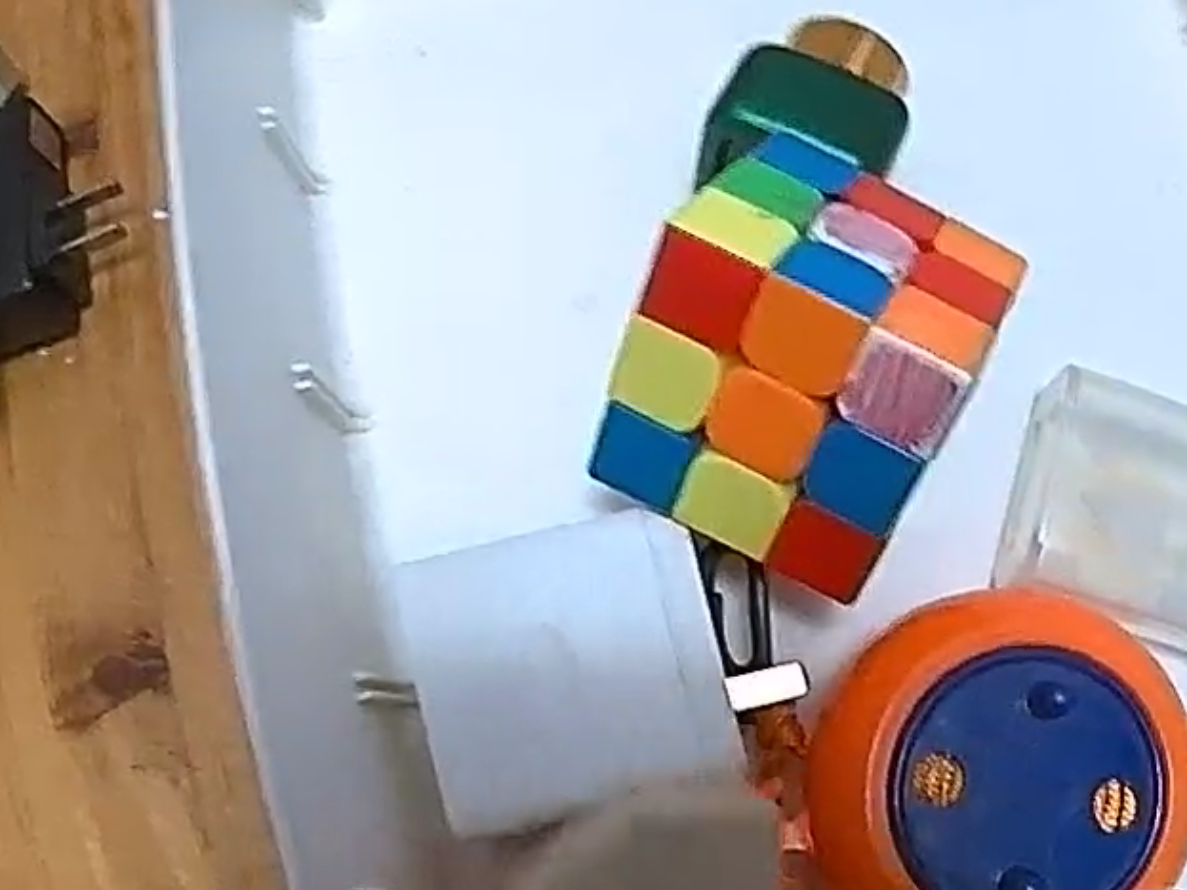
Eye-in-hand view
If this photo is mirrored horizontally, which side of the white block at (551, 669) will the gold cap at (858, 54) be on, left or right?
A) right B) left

B) left

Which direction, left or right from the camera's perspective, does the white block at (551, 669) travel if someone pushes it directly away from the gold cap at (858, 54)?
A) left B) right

A) left

